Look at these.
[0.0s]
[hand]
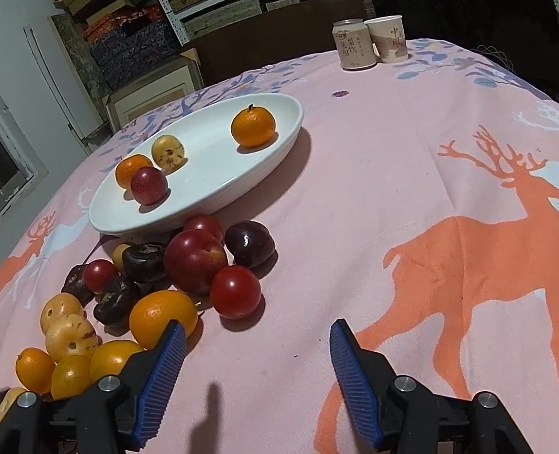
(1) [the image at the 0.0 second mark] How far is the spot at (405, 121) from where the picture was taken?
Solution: 27.2 cm
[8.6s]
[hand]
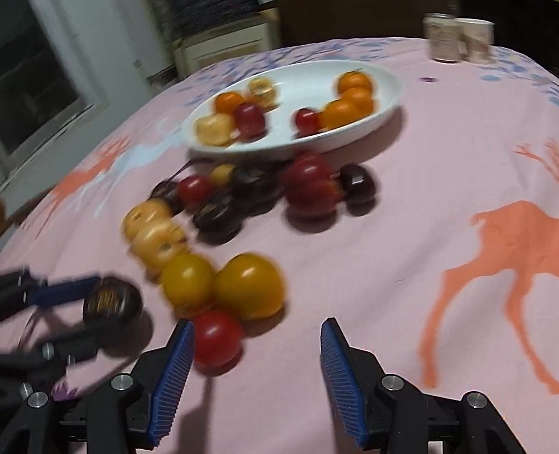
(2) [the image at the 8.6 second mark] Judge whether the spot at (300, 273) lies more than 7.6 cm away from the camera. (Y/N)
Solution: Y
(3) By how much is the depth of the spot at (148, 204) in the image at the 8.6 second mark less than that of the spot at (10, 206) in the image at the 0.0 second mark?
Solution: 74.5 cm
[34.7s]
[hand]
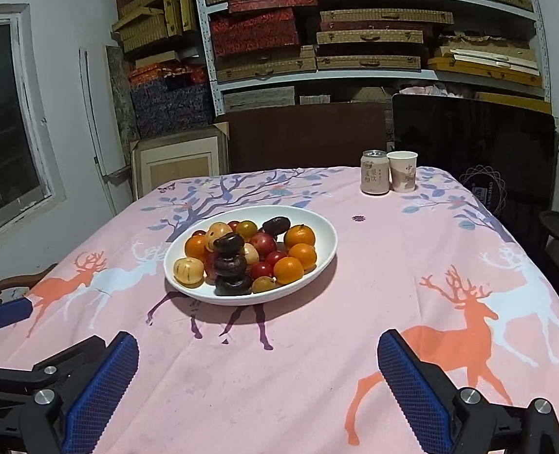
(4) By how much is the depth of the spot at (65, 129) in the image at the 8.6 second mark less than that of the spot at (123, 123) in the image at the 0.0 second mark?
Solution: 36.3 cm
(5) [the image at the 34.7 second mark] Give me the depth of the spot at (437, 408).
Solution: 6.3 cm
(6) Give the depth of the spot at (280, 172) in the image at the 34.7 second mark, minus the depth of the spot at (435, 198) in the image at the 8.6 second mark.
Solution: 64.5 cm
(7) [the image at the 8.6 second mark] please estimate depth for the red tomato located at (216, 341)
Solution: 13.5 cm
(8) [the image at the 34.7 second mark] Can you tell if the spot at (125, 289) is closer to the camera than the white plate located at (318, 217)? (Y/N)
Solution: Y
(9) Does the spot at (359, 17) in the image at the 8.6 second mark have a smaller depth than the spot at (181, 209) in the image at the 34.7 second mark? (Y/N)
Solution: N
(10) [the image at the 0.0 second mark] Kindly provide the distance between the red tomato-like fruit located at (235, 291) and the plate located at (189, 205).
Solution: 8.3 cm
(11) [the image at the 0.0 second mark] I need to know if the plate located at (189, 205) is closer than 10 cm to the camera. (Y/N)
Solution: N
